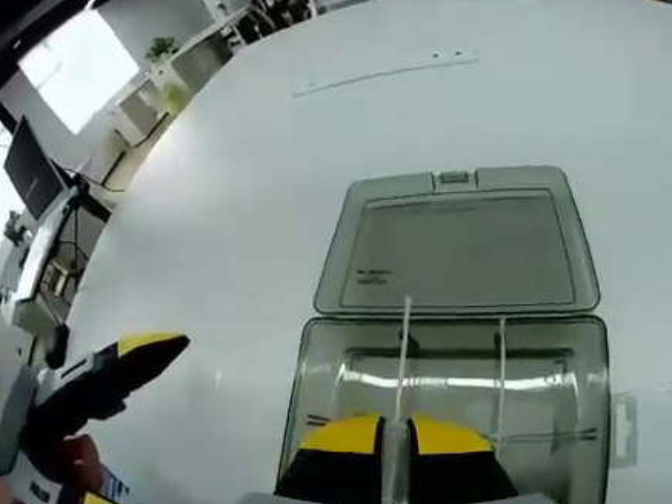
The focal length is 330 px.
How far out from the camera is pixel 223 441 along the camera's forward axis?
8.45 inches

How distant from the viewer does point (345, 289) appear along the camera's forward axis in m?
0.203

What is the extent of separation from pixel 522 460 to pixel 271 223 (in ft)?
0.962

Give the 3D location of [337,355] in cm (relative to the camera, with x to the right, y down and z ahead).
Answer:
(0.0, 6.6, 20.0)

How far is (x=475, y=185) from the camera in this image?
216 millimetres

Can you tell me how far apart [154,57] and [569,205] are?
461.2 centimetres

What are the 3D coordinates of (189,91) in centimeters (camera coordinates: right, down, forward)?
(-176.2, -186.2, 316.9)

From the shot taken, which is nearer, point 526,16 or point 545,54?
point 545,54

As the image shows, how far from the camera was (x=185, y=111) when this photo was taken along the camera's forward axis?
0.778 meters

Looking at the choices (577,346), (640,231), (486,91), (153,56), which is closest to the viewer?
(577,346)

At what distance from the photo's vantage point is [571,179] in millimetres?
210

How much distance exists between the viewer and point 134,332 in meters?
0.340

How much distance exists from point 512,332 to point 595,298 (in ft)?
0.172

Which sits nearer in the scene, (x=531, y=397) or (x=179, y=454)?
(x=531, y=397)

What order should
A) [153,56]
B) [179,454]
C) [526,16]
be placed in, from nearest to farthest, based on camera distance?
[179,454] → [526,16] → [153,56]

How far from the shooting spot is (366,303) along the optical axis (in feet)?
0.626

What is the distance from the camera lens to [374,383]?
194 millimetres

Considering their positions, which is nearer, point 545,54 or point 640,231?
point 640,231

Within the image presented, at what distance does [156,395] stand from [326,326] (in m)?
0.224

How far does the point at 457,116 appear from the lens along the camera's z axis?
0.994ft

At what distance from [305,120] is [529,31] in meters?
0.399

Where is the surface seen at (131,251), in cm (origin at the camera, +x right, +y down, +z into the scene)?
(-33.7, -0.6, 45.3)

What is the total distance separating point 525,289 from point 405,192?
0.387 ft
